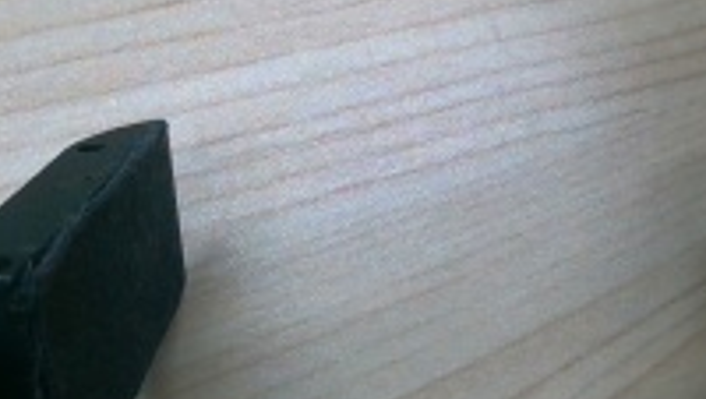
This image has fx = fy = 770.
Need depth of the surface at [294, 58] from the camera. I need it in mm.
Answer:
approx. 117 millimeters
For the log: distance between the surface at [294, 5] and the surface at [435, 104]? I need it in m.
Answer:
approx. 0.028 meters
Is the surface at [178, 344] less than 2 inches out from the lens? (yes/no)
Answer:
no
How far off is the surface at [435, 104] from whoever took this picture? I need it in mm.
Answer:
approx. 113 millimeters
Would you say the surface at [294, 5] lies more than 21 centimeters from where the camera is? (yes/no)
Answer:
no
